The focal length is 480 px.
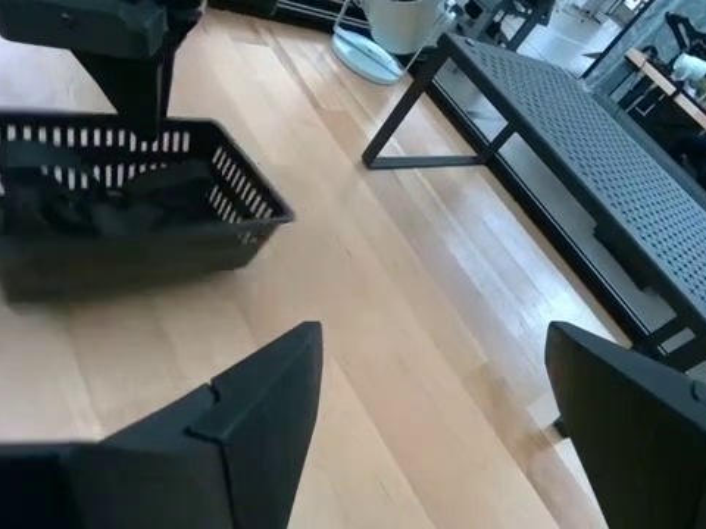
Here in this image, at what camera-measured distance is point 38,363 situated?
9.73 inches

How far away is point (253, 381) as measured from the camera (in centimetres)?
7.5

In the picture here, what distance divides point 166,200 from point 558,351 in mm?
278

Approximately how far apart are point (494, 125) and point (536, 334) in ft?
1.124

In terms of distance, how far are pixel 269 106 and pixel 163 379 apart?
0.304 metres

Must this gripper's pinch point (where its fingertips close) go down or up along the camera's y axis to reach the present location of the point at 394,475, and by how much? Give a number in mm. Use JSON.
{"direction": "down", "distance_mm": 114}

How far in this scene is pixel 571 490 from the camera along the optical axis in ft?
1.165

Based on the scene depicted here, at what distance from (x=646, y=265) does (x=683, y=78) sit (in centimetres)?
296.0

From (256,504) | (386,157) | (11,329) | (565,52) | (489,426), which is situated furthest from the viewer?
(565,52)

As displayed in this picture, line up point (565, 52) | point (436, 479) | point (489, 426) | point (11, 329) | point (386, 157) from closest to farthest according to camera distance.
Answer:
point (11, 329), point (436, 479), point (489, 426), point (386, 157), point (565, 52)

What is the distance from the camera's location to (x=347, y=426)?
0.993ft

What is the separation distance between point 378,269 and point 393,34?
0.353 metres

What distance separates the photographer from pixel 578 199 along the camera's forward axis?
0.331 m

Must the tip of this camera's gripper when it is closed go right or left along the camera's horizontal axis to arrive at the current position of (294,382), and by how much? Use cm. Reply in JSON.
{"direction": "left", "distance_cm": 3.0}

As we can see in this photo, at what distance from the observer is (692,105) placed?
2484mm

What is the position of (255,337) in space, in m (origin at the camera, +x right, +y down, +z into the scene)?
(-0.062, 0.046, 0.312)

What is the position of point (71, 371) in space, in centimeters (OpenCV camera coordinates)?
(-14.0, 5.3, 25.2)

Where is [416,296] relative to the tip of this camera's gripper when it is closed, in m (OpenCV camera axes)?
(0.035, 0.009, 0.301)

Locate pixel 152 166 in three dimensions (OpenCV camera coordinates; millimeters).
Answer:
(-129, -63, 321)

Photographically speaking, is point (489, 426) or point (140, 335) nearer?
point (140, 335)

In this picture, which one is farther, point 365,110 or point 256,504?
point 365,110

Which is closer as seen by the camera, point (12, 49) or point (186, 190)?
point (186, 190)

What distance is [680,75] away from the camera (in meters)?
2.527

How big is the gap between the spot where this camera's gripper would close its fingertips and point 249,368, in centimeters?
4.7

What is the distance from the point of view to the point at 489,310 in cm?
44.2

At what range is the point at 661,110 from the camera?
266.6 centimetres

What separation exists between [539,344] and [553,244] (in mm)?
187
